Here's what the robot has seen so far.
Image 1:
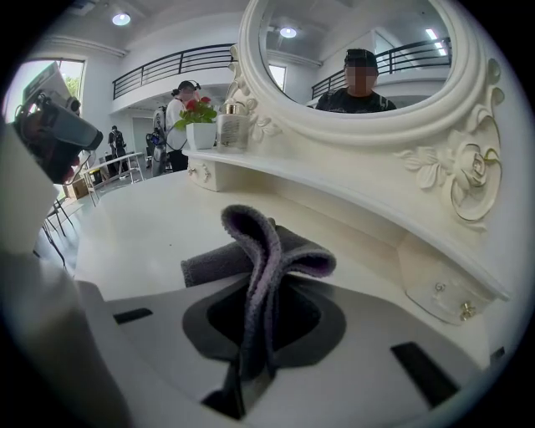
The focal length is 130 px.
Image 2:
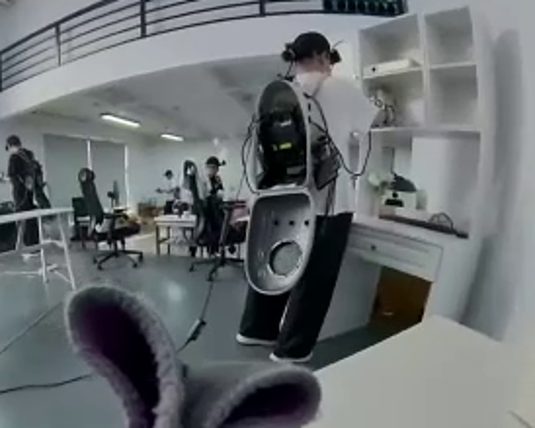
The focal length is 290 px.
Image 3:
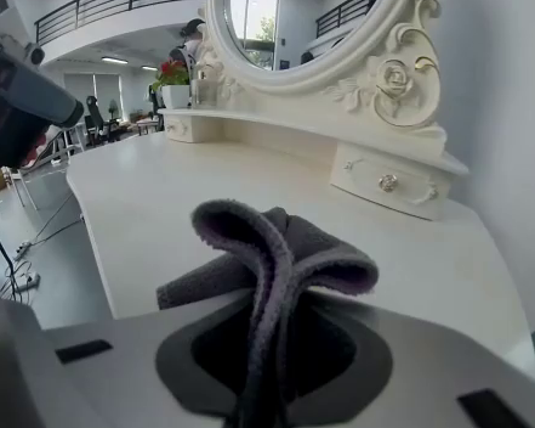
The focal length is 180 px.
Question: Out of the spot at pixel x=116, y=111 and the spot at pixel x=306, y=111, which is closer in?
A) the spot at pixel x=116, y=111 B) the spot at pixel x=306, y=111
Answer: B)

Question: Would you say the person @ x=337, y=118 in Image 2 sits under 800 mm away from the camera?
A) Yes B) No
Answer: B)

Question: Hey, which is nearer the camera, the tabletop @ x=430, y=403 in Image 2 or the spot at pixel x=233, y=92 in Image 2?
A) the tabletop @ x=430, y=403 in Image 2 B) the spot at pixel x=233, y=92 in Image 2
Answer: A)

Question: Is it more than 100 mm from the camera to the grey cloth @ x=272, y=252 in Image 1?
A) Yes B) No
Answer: B)

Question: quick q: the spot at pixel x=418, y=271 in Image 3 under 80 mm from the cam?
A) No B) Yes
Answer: A)

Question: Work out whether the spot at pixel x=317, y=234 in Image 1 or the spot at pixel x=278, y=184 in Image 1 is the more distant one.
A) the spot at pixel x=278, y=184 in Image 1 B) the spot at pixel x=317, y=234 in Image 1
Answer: A)

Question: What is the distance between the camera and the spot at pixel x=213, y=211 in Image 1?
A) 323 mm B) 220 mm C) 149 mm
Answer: B)

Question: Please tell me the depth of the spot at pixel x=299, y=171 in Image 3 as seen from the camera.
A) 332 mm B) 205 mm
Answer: A)

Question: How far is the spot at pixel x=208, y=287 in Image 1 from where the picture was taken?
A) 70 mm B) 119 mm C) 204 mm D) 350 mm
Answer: A)

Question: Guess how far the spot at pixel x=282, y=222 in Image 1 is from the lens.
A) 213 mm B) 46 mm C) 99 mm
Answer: A)

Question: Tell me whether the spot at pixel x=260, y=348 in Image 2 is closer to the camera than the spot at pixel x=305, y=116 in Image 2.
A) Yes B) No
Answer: B)

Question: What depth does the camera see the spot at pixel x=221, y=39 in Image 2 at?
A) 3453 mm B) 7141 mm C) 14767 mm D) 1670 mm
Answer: A)

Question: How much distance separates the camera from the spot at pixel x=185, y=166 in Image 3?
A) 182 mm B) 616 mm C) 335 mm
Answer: C)

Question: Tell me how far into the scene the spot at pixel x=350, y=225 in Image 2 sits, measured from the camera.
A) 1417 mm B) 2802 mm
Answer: A)

